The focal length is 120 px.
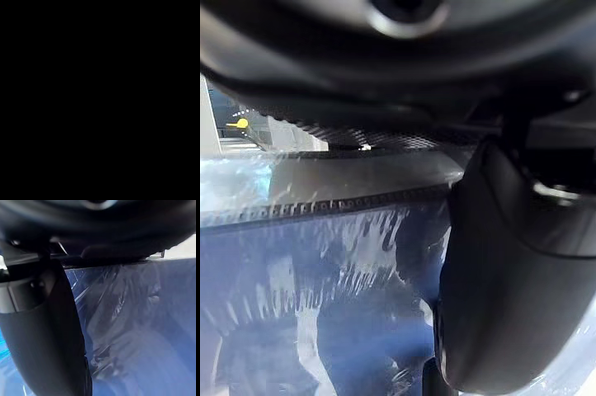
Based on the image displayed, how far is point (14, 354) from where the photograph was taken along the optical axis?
0.066m

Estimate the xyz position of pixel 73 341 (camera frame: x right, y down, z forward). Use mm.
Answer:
(-16, 29, 80)

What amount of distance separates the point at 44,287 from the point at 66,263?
0.038 m

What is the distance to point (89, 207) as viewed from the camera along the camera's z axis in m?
0.048

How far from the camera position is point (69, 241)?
0.061 metres

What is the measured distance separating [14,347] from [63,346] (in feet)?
0.088

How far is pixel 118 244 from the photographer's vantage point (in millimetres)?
116

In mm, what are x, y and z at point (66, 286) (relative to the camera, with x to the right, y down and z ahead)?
(-20, -8, 78)

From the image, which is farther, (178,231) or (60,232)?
(178,231)

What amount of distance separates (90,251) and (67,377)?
7.8cm

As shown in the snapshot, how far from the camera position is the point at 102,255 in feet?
0.424

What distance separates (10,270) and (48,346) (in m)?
0.045

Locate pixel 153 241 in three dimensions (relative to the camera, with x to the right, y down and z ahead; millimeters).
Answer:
(52, -53, 121)

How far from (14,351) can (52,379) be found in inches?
1.07

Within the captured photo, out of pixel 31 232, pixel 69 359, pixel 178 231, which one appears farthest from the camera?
pixel 178 231

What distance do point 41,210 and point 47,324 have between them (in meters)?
0.051

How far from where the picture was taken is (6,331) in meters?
0.061

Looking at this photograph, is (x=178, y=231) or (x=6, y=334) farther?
(x=178, y=231)

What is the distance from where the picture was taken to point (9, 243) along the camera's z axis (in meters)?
0.059

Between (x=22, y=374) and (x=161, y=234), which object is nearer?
(x=22, y=374)

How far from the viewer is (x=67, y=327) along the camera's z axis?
0.244ft

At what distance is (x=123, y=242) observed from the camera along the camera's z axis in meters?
0.114

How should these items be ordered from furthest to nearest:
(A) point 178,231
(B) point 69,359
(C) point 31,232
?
(A) point 178,231 → (B) point 69,359 → (C) point 31,232
